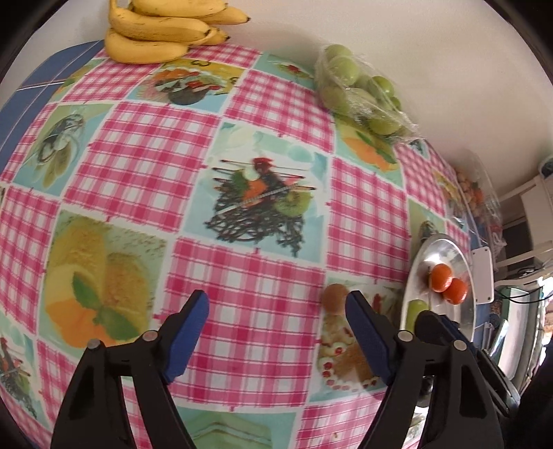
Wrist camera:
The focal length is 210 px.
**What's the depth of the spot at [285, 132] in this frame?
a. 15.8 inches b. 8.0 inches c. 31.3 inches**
b

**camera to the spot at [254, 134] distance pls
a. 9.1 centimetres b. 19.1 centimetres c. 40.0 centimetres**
b

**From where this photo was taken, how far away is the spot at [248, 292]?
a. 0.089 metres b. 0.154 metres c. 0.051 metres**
b

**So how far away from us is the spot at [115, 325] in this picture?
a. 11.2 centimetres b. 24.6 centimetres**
a

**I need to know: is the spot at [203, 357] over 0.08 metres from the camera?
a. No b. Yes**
b

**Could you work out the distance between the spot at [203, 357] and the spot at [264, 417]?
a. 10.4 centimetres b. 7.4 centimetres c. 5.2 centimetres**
b

